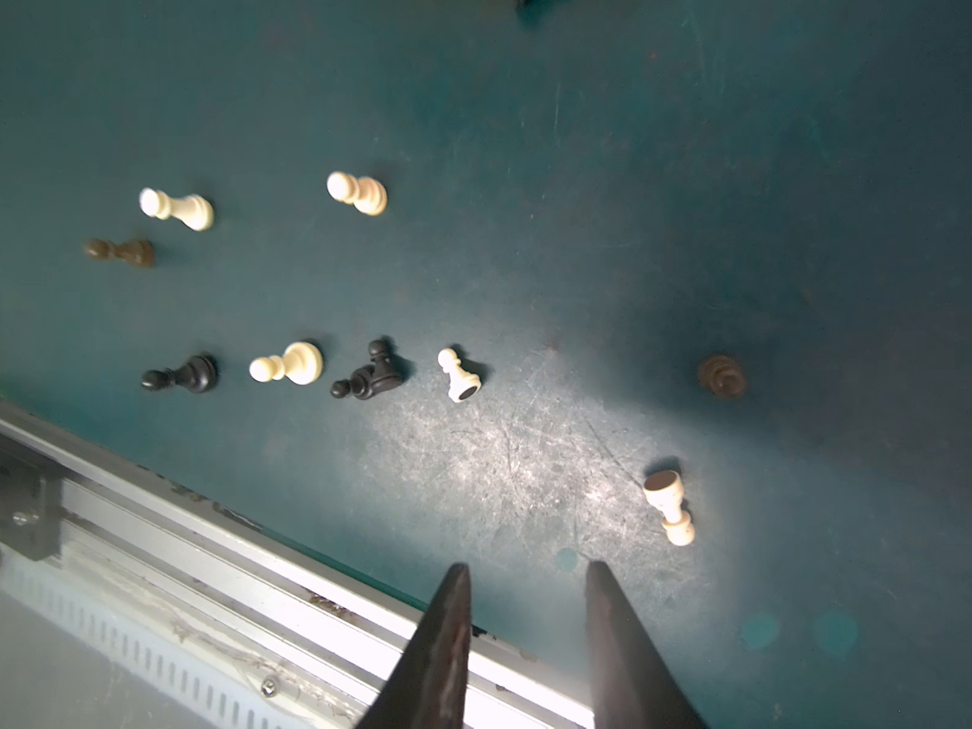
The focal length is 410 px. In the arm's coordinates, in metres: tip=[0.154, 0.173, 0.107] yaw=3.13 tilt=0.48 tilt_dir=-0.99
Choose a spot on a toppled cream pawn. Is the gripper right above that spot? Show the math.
Toppled cream pawn: pixel (669, 505)
Going straight down, the gripper lands at: (576, 457)
Gap right in the image ≈ 0.041 m
Gap up in the image ≈ -0.013 m
Image right, in the arm's axes = (cos(yaw), sin(yaw)) = (cos(3.13), sin(3.13)) = (-1.000, 0.012)
Image up, in the arm's axes = (-sin(yaw), cos(yaw)) = (-0.012, -1.000)
Move = gap right · image right + gap up · image up = 0.041 · (-1.000, 0.012) + (-0.013) · (-0.012, -1.000) = (-0.041, 0.013) m
Target = tip + move = (0.154, 0.173) + (-0.041, 0.013) = (0.113, 0.186) m
Distance to move = √((-0.041)² + 0.013²) = 0.043 m
Lined up (within 0.02 m)? 0.043 ≥ 0.02, so no
